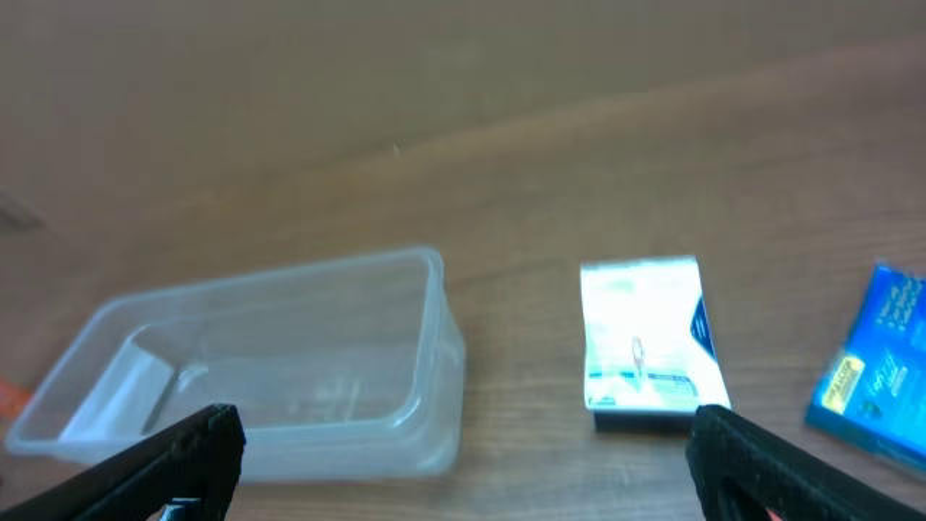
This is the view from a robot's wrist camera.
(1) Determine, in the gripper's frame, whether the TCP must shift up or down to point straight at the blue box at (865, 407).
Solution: down
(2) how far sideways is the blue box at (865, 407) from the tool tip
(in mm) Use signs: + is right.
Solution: 214
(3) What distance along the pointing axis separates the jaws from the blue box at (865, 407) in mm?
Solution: 121
